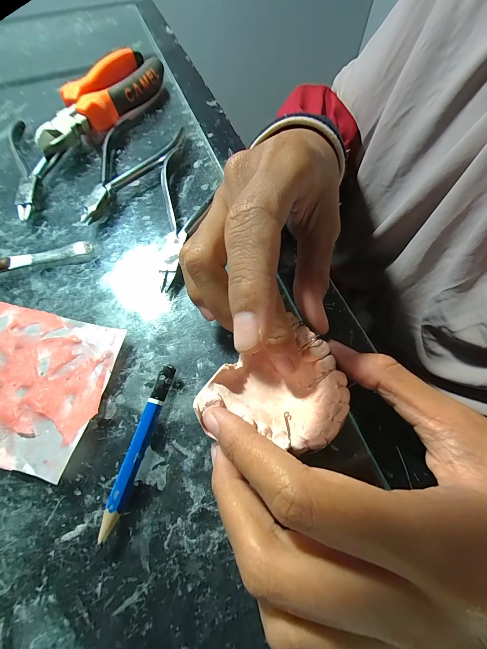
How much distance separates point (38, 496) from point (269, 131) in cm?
21.7

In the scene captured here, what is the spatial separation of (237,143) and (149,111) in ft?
0.29

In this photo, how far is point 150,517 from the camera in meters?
0.11

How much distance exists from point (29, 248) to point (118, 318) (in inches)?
3.57

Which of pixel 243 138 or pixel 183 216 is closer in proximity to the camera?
pixel 183 216

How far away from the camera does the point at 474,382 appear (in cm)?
19.9

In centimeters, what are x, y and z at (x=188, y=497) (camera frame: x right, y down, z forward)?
(-2.4, 7.6, 11.4)

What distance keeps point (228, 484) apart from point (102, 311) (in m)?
0.12

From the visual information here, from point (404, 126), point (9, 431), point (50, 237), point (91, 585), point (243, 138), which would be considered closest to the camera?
point (91, 585)

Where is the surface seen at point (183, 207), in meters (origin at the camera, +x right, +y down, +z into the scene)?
(-0.045, -0.086, 0.190)

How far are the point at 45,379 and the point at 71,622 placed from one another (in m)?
0.10

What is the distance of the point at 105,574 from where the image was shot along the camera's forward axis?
0.338 ft

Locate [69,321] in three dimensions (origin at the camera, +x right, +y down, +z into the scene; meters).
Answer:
(-0.100, -0.001, 0.149)

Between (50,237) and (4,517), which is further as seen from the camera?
(50,237)

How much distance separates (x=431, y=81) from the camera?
0.588ft

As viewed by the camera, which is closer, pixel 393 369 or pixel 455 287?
pixel 393 369

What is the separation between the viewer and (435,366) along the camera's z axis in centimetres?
23.6

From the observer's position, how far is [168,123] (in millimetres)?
235

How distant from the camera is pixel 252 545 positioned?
7.4 centimetres

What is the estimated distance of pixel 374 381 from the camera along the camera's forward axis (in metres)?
0.11

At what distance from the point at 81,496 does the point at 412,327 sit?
0.956 feet

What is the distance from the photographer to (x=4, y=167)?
211 mm

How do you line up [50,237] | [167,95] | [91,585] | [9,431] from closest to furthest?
[91,585] < [9,431] < [50,237] < [167,95]
